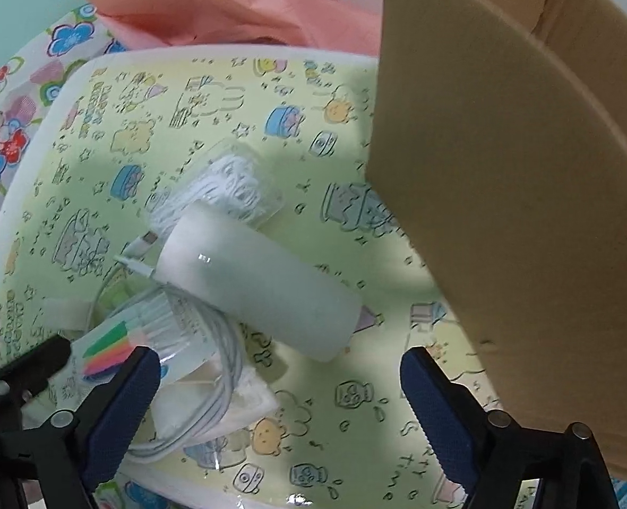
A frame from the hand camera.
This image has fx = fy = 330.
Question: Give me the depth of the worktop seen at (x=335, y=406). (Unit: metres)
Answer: 0.190 m

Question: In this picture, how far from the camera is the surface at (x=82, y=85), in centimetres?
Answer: 29.7 cm

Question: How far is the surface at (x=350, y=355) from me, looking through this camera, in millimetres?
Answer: 197 mm

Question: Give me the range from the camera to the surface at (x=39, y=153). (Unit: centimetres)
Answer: 27.7 cm

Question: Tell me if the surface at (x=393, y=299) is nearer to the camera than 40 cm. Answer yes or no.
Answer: yes

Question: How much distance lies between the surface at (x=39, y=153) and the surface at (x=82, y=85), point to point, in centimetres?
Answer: 10.2 cm

